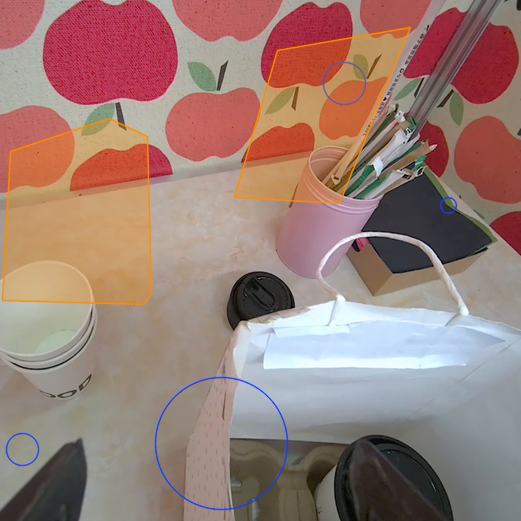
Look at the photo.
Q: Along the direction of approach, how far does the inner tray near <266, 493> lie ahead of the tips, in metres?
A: 0.154 m
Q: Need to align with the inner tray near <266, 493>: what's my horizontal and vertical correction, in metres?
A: 0.052 m to the right, then 0.269 m down
